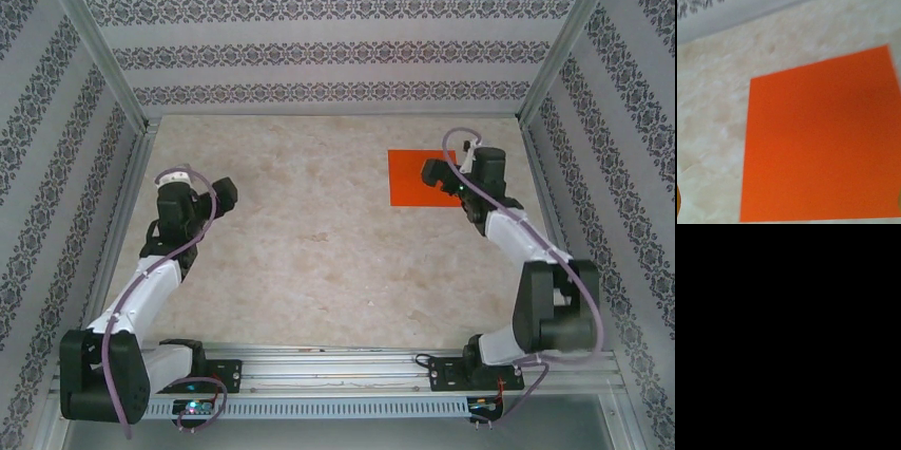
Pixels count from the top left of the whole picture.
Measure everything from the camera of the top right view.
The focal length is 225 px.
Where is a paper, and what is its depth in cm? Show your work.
Position in the image: (828, 140)
Edges: (829, 59), (834, 219)
Size in pixels = sqrt((834 - 829)**2 + (219 - 59)**2) = 160 px
True size ~ 19.4 cm
Distance = focal length * true size / size in pixels = 225 * 19.4 / 160 = 27.3 cm
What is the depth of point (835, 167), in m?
0.237
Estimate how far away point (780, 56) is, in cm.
33.9
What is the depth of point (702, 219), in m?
0.264
